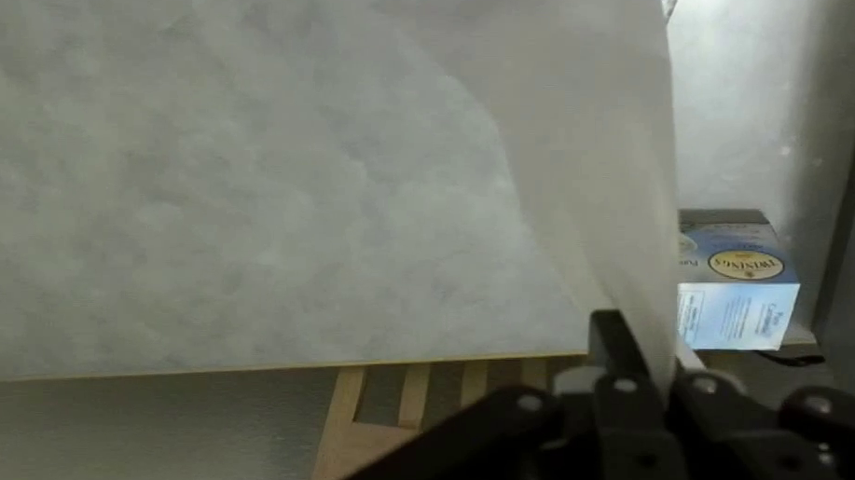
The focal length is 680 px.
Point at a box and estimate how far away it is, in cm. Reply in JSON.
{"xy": [739, 282], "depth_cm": 49.4}
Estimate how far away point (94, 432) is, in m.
0.827
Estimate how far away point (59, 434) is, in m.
0.835
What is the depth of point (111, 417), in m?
0.841
